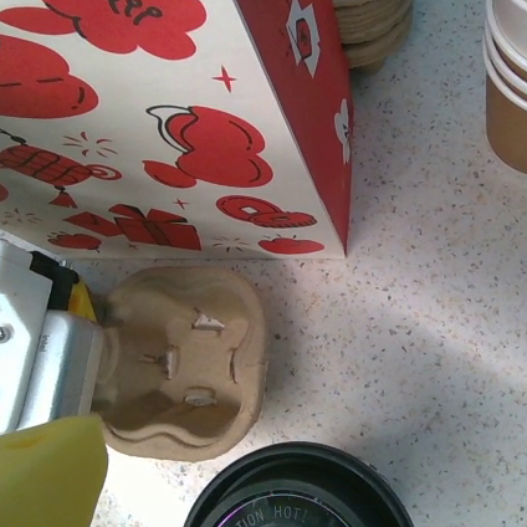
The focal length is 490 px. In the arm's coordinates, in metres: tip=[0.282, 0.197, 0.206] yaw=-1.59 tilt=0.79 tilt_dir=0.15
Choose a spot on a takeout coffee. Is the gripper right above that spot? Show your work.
Takeout coffee: pixel (298, 518)
Going straight down, the gripper lands at: (389, 427)
Offset right in the image ≈ -0.024 m
Offset up in the image ≈ -0.027 m
Image right, in the arm's axes = (cos(yaw), sin(yaw)) = (cos(-1.59), sin(-1.59)) = (-0.019, -1.000)
Image up, in the arm's axes = (-sin(yaw), cos(yaw)) = (1.000, -0.019)
Move = offset right × image right + offset up × image up = -0.024 × (-0.019, -1.000) + (-0.027) × (1.000, -0.019) = (-0.027, 0.025) m
New position = tip + move = (0.282, 0.197) + (-0.027, 0.025) = (0.255, 0.222) m
Length of the move = √((-0.027)² + 0.025²) = 0.037 m
Lined up (within 0.02 m)? 0.037 ≥ 0.02, so no
